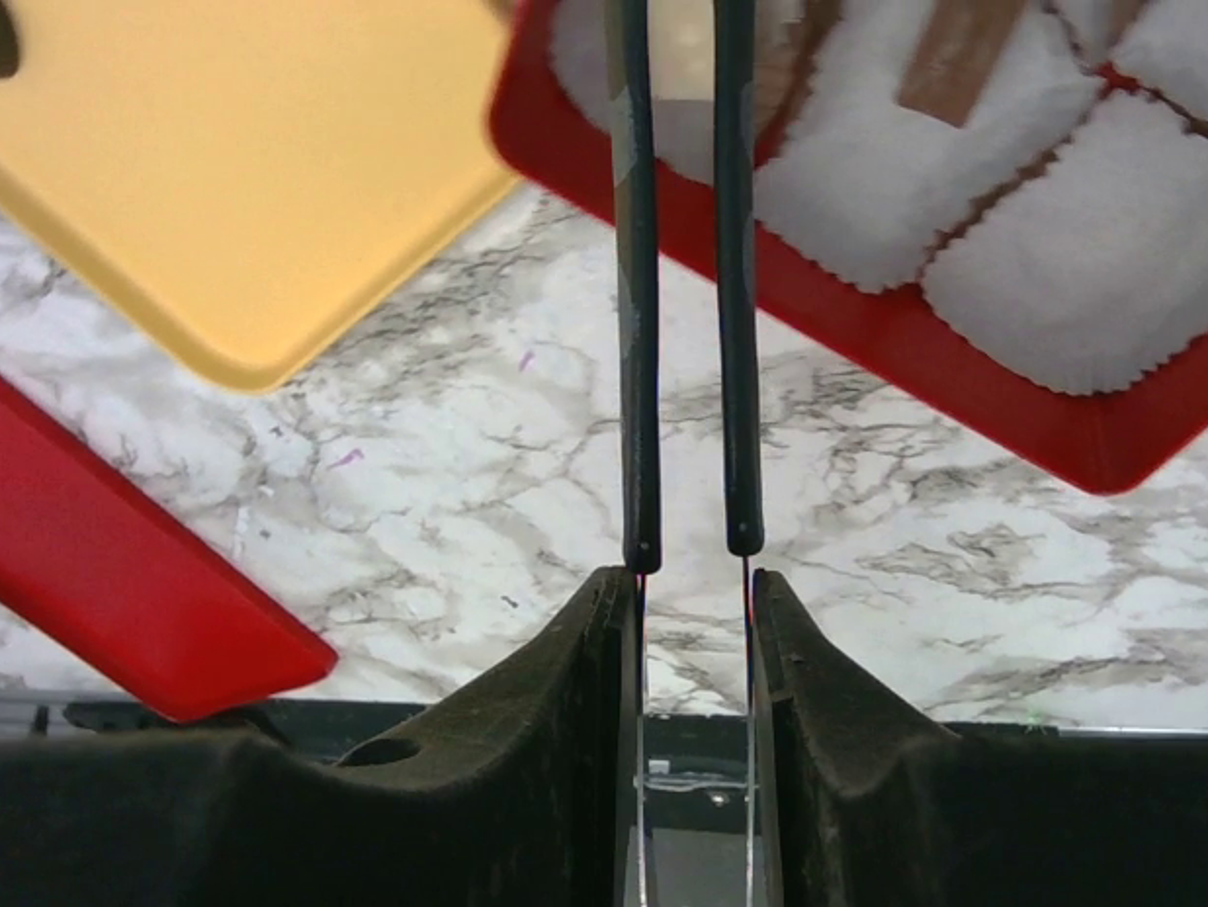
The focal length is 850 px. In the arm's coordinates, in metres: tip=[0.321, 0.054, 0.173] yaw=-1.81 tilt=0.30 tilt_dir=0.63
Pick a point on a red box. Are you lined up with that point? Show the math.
Red box: at (1103, 458)
Where the gripper would land: (799, 301)
Offset right in the picture ≈ 0.090 m
Offset up in the picture ≈ -0.044 m
Picture right, in the arm's axes = (cos(yaw), sin(yaw)) = (cos(-1.81), sin(-1.81)) = (-0.237, -0.972)
Picture up, in the arm's axes = (-sin(yaw), cos(yaw)) = (0.972, -0.237)
Move = offset right * picture right + offset up * picture up = 0.090 * (-0.237, -0.972) + (-0.044) * (0.972, -0.237) = (-0.064, -0.077) m
New position = tip + move = (0.321, 0.054) + (-0.064, -0.077) = (0.257, -0.023) m
Distance to move = sqrt((-0.064)^2 + (-0.077)^2) = 0.100 m
Lined up (within 0.02 m)? 0.100 >= 0.02, so no
